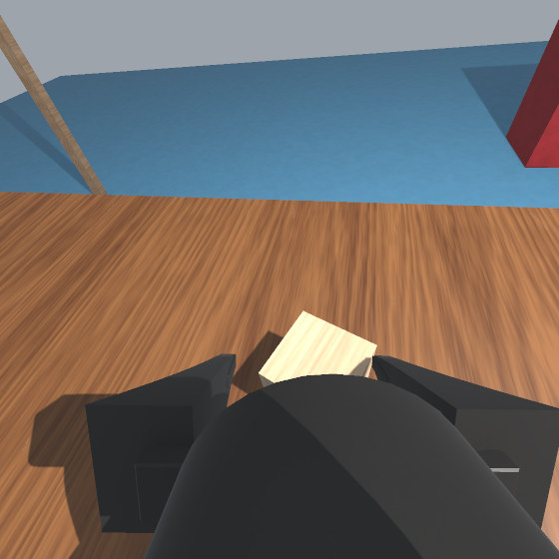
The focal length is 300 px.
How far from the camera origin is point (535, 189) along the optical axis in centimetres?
153.4

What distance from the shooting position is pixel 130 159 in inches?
90.00

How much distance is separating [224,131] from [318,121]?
30.63 inches

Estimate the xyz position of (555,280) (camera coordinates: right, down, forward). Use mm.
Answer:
(186, 1, 201)

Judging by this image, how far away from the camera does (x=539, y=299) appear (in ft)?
0.632

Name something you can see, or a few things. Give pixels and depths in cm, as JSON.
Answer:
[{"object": "cube", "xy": [317, 352], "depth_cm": 14.0}]

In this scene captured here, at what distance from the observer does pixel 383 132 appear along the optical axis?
215.1cm

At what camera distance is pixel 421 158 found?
1855 millimetres

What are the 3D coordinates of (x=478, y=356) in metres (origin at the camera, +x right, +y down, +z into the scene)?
(0.115, 0.044, 0.172)

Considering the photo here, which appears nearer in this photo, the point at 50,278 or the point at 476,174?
the point at 50,278

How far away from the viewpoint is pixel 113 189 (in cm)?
199.5

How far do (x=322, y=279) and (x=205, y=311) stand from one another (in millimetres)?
89

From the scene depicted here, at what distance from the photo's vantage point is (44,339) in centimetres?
21.2

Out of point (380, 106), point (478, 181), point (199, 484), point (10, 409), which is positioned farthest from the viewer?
point (380, 106)

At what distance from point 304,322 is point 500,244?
0.595ft

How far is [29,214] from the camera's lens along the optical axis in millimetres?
332

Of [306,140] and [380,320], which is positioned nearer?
[380,320]

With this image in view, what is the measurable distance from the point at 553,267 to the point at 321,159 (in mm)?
1937
